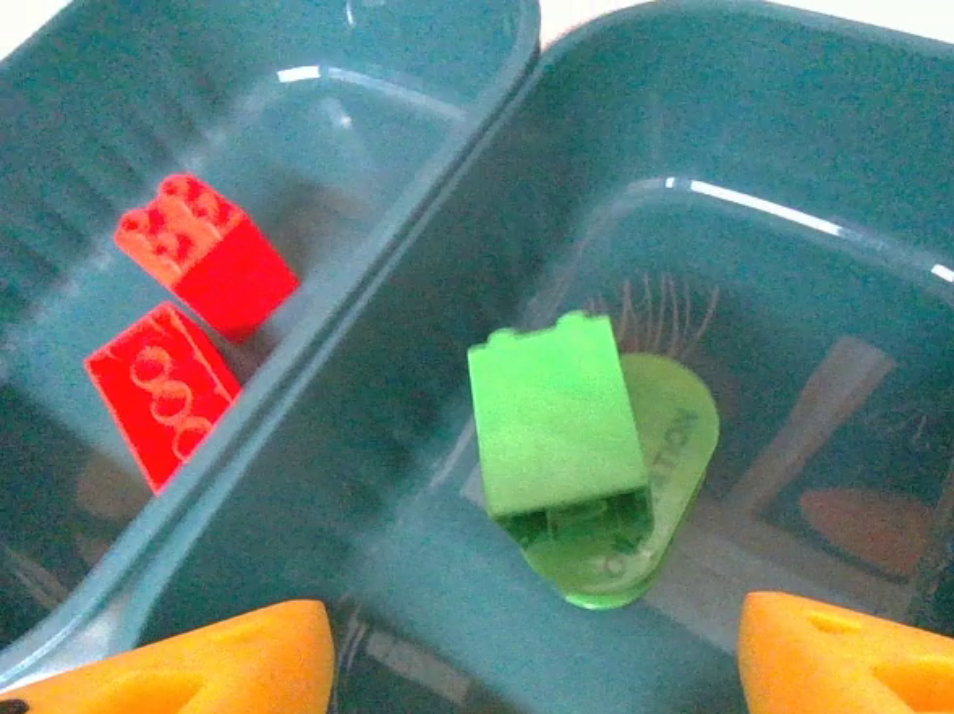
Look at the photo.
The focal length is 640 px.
[request] If a radar at the camera scanned the scene, which of the green brick seen at (559, 449) or the long red lego seen at (167, 387) would give the longer echo delay?
[reply] The long red lego
[request] In a left-right flipped copy of this picture, which side would the long red lego seen at (167, 387) be on relative to the green brick seen at (559, 449), right or left?
[reply] Right
[request] Suppose both were swapped for identical balls at the same spots. Which ball would appear larger, the long red lego seen at (167, 387) or the green brick seen at (559, 449)?
[reply] The green brick
[request] Placing cropped thumbnails of the green brick seen at (559, 449) and the long red lego seen at (167, 387) side by side in their original left-to-right order, which would be at the right end, the green brick seen at (559, 449) or the long red lego seen at (167, 387)?
[reply] The green brick
